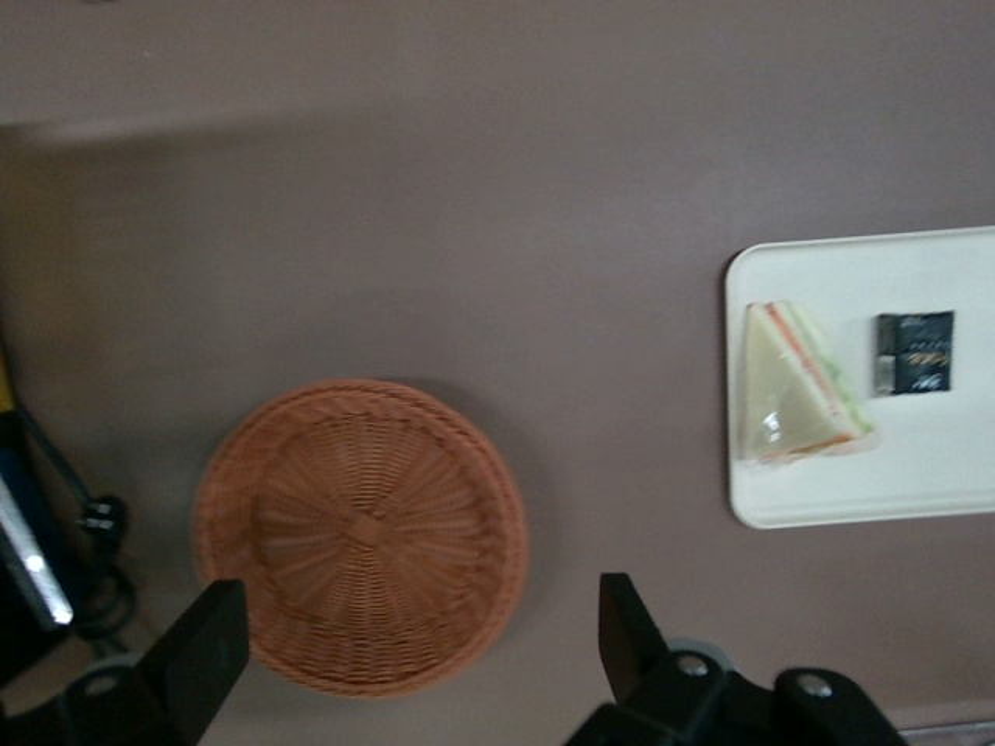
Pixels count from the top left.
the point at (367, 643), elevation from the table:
0.02 metres.
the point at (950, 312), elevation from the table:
0.03 metres.
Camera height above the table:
0.56 metres.
